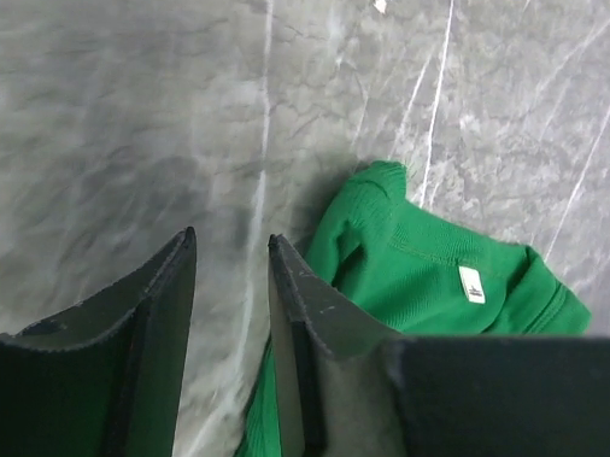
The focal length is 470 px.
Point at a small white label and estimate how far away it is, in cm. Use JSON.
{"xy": [470, 275], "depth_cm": 24.3}
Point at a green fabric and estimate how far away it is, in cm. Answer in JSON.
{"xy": [385, 280], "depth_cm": 21.7}
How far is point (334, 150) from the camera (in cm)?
19.1
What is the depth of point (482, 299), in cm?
23.9
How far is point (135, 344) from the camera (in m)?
0.072
